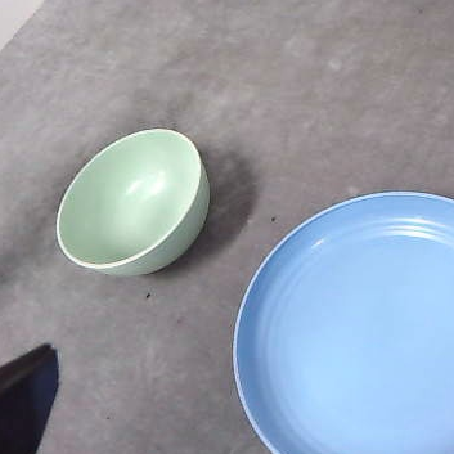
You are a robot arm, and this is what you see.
If the plate at <369, 317> were slid sideways to the nearer side edge of the photo, which edge would it reach, left or right?
[A] right
[B] left
Answer: [A]
Would tapping the plate at <369, 317> from the right move it closer to the middle of the image?
[A] yes
[B] no
Answer: [A]
Of left or right, which half of the picture contains the green bowl at <133, 211>?
[A] left
[B] right
Answer: [A]
